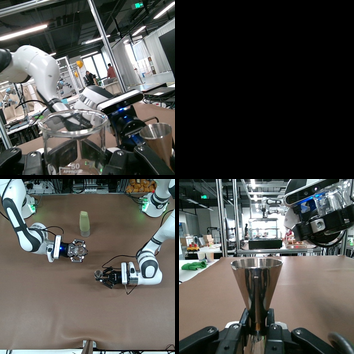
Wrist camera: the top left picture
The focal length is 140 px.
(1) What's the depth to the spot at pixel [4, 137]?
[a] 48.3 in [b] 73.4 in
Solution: a
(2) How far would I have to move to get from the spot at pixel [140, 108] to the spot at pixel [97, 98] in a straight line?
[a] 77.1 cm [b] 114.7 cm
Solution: a
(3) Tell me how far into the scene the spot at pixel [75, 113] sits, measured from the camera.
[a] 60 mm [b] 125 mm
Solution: b
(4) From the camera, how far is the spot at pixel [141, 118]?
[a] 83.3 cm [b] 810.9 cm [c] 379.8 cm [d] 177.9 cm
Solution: a
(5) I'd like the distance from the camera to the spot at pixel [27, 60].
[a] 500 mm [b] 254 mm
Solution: a
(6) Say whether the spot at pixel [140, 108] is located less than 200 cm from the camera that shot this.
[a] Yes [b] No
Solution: a
